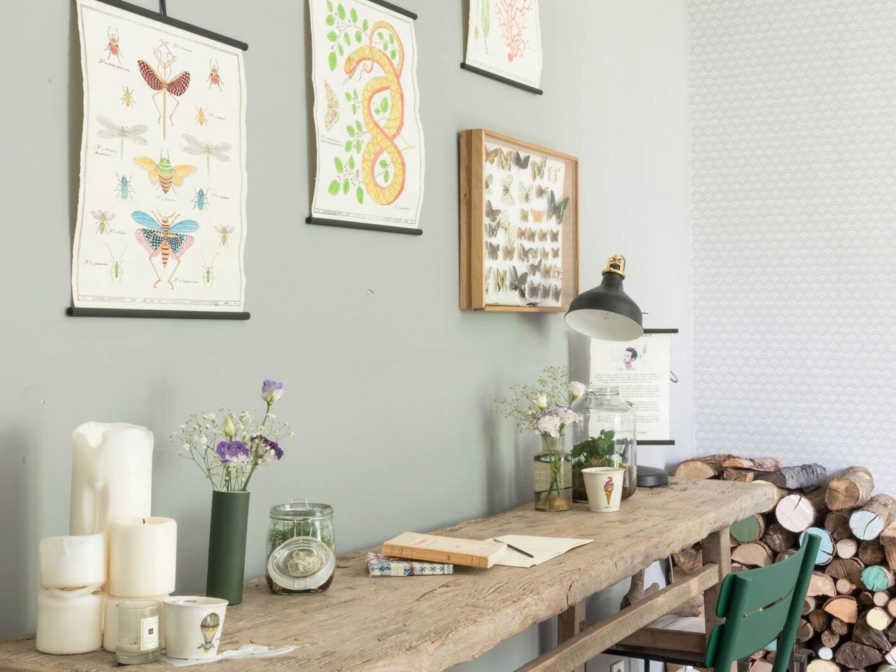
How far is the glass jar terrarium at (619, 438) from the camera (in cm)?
270.7
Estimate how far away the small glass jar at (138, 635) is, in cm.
135.4
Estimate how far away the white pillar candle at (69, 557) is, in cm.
139.5
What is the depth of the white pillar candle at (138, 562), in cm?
143.4
